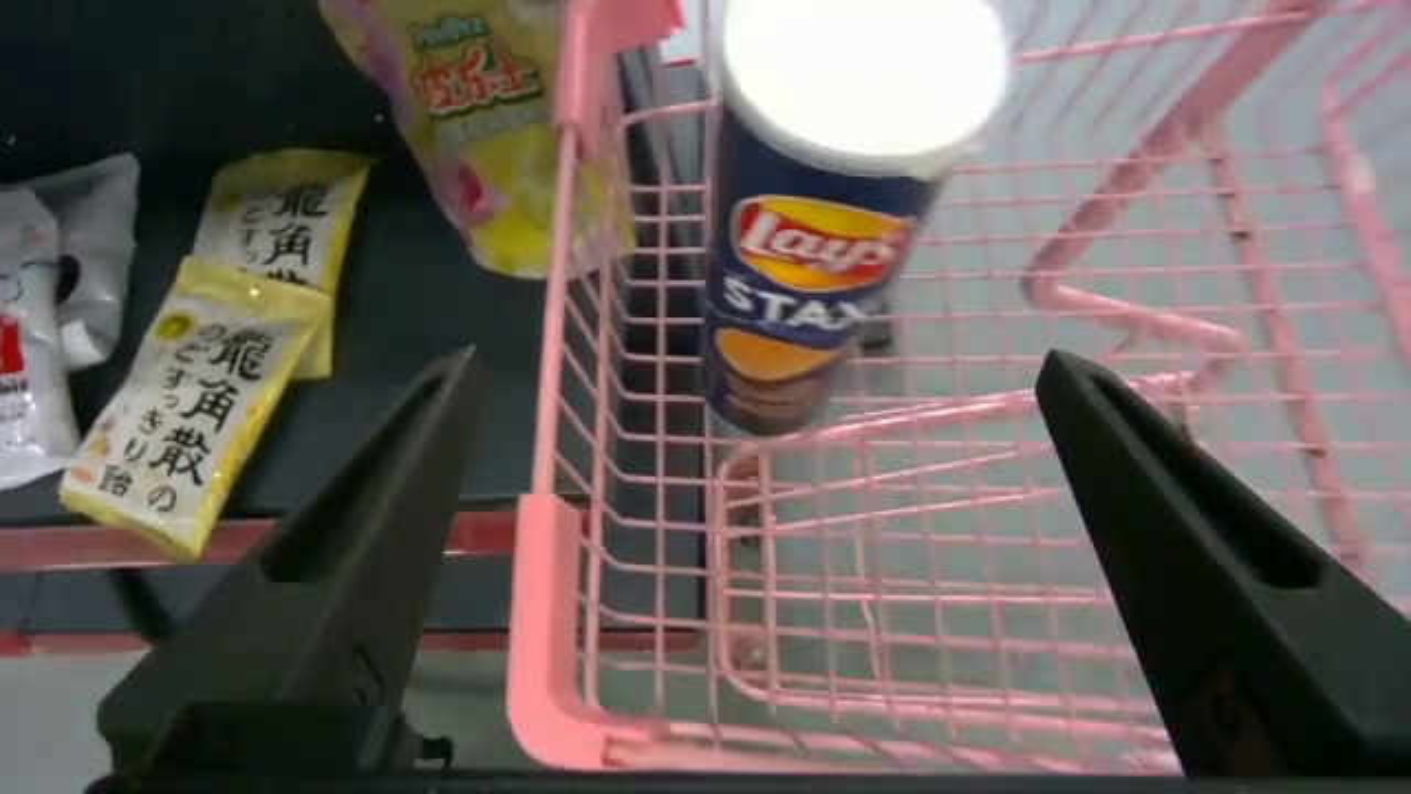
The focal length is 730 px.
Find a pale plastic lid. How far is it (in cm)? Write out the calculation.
Pixel: (865, 78)
Edge pixels: (724, 89), (1004, 89)
Size in the image = 1004 − 724 = 280 px
True size ≈ 6.4 cm
Distance from the camera = focal length × true size / size in the image = 730 × 6.4 / 280 = 16.7 cm
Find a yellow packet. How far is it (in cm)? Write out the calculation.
Pixel: (164, 451)
Edge pixels: (126, 526), (258, 279)
Size in the image = √((258 − 126)² + (526 − 279)²) = 280 px
True size ≈ 18.5 cm
Distance from the camera = focal length × true size / size in the image = 730 × 18.5 / 280 = 48.2 cm
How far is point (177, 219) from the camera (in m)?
0.582
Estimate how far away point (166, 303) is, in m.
0.524
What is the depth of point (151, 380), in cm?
49.5
